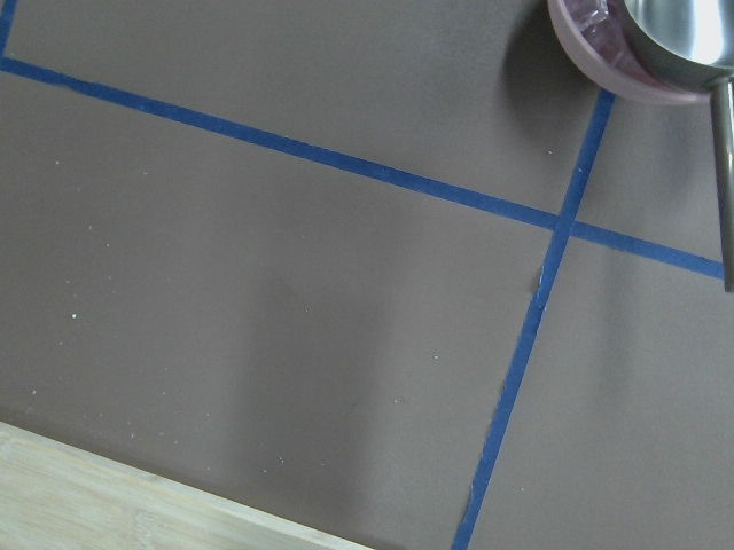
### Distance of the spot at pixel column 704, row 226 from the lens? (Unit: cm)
32.5 centimetres

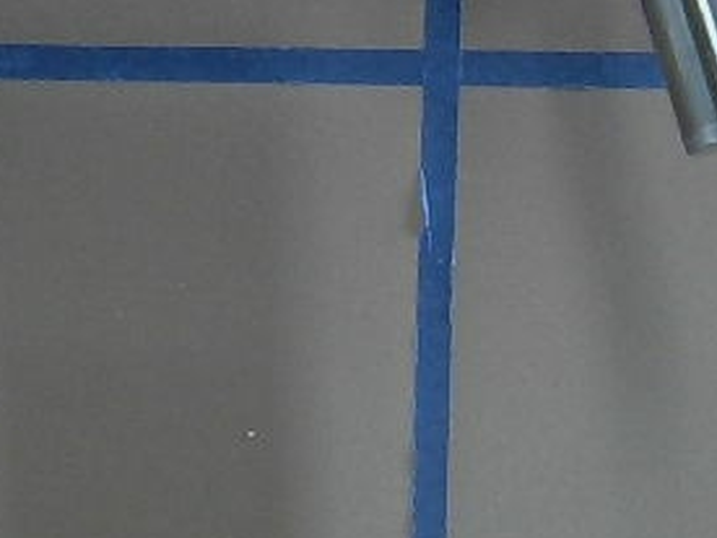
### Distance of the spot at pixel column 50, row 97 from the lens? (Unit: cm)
33.7 centimetres

